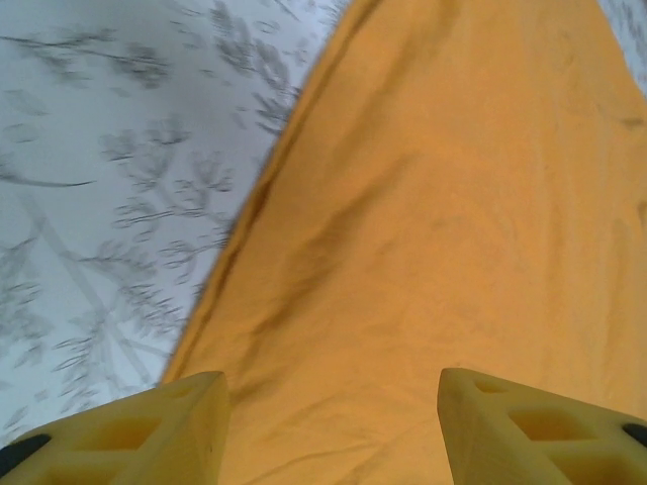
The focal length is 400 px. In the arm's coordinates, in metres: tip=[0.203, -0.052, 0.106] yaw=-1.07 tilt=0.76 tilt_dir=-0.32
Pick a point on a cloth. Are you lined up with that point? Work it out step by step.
Cloth: at (432, 224)
Where the gripper would land if lowered straight down: (208, 330)
Gap right in the image: about 0.142 m
Gap up in the image: about 0.051 m
Image right, in the arm's axes = (cos(yaw), sin(yaw)) = (cos(-1.07), sin(-1.07)) = (0.480, -0.877)
Image up, in the arm's axes = (-sin(yaw), cos(yaw)) = (0.877, 0.480)
Move = gap right * image right + gap up * image up = 0.142 * (0.480, -0.877) + 0.051 * (0.877, 0.480) = (0.113, -0.100) m
Target = tip + move = (0.203, -0.052) + (0.113, -0.100) = (0.316, -0.152) m
Length of the move = sqrt(0.113^2 + (-0.100)^2) = 0.151 m
Lined up (within 0.02 m)? 0.151 >= 0.02, so no
